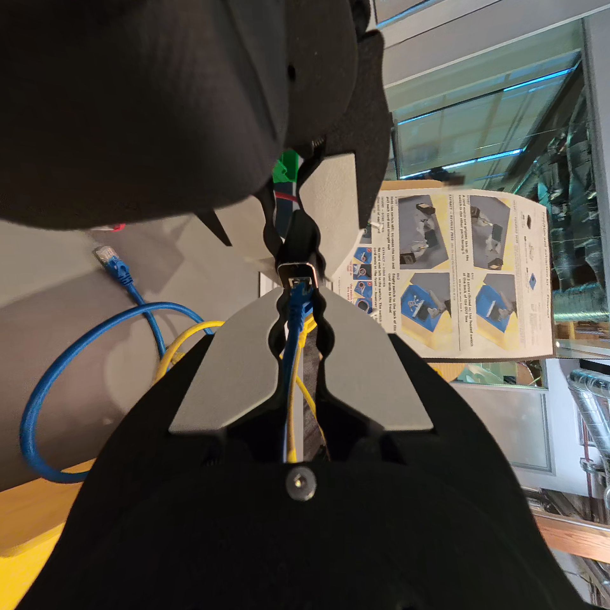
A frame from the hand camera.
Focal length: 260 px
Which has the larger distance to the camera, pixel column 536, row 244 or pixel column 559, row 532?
pixel column 559, row 532

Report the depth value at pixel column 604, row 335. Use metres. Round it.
2.79

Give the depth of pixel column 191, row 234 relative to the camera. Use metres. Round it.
0.34

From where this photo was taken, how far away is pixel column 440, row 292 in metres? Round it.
0.42

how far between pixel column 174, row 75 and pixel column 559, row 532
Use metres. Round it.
3.35

